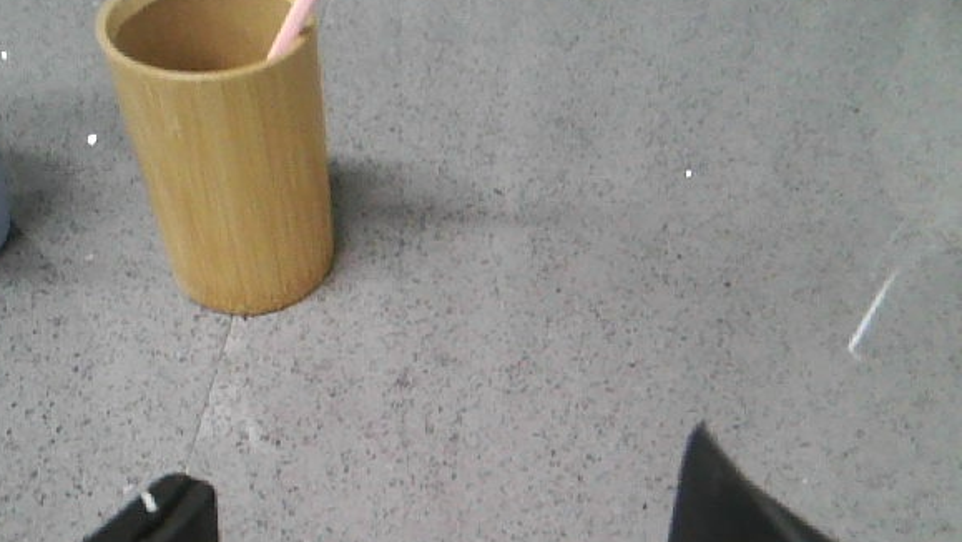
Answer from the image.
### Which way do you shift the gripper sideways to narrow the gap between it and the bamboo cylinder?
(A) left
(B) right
(A) left

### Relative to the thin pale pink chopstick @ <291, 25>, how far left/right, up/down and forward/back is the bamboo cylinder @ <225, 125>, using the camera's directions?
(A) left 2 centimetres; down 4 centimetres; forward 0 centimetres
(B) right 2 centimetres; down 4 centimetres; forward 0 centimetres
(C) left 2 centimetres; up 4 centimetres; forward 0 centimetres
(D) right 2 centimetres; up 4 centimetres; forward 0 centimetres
(A) left 2 centimetres; down 4 centimetres; forward 0 centimetres

